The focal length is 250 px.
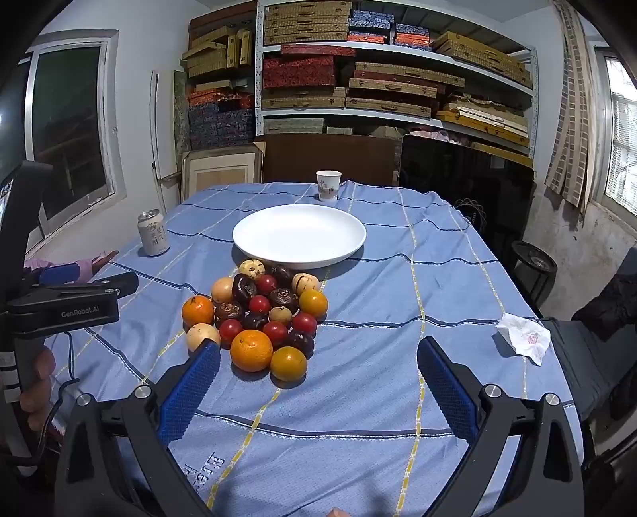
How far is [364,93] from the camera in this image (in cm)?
118.6

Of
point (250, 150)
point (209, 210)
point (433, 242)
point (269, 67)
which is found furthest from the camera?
point (250, 150)

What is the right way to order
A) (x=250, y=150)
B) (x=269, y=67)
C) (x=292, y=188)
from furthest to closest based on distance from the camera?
1. (x=250, y=150)
2. (x=269, y=67)
3. (x=292, y=188)

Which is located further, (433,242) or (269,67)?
(269,67)

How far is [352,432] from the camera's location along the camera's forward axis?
0.617 feet

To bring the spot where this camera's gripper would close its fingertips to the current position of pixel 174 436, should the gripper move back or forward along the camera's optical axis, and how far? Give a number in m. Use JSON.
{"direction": "back", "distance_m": 0.071}

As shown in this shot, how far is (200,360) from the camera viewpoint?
0.286 ft

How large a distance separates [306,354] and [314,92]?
1.501m

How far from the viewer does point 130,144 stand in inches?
39.91

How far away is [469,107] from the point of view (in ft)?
3.623

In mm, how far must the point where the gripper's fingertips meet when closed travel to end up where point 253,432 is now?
141

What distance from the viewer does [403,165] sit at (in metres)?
1.291

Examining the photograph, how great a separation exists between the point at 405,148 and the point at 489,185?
606 mm

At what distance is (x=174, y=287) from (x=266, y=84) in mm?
1374

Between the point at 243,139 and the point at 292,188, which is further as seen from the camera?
the point at 243,139

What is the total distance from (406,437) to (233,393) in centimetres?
17.9

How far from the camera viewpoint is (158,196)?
4.536 ft

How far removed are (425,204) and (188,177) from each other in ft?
5.142

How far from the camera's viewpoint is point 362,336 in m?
0.296

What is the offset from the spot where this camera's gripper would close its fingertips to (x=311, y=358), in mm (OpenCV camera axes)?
(-11, 64, 138)

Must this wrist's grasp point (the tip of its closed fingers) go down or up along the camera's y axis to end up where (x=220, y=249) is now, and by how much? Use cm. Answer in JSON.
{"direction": "up", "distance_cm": 7.9}

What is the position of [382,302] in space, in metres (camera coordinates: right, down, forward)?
(0.090, 0.045, 0.349)

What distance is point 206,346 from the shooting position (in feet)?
0.319

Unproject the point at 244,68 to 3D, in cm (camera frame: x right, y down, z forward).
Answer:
(-54.2, -145.0, 123.9)

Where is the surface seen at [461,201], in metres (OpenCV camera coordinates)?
(0.879, -0.433, 1.307)

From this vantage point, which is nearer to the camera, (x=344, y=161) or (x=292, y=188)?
(x=292, y=188)

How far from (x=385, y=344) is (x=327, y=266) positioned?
18.4cm
